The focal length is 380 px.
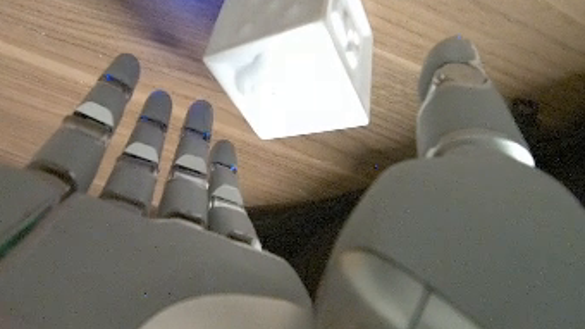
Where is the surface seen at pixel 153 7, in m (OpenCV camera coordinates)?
(-0.077, -0.081, 0.198)

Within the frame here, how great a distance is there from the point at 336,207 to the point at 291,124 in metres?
0.16

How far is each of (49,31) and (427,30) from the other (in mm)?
225

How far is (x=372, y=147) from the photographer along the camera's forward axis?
26.6 cm

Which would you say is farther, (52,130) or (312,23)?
(52,130)

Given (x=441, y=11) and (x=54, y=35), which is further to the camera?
(x=54, y=35)

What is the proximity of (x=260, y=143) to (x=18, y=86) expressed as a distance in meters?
0.20

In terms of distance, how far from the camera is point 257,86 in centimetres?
15.8

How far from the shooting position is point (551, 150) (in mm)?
213

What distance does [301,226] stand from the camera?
0.35m

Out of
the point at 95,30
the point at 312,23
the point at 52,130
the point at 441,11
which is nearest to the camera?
the point at 312,23

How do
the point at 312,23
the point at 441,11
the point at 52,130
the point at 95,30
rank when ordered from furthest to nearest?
the point at 52,130, the point at 95,30, the point at 441,11, the point at 312,23

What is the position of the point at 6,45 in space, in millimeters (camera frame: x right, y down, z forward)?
(-203, -77, 238)

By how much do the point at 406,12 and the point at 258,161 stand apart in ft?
0.52

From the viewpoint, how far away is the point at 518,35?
0.19 m

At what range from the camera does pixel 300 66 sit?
147 mm

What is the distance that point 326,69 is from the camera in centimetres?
14.6

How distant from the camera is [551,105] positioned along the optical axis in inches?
8.52

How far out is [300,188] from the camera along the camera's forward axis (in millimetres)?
327

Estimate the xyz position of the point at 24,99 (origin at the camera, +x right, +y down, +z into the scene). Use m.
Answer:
(-0.224, -0.050, 0.288)

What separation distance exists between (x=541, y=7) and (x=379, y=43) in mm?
65

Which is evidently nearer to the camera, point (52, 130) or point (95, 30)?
point (95, 30)
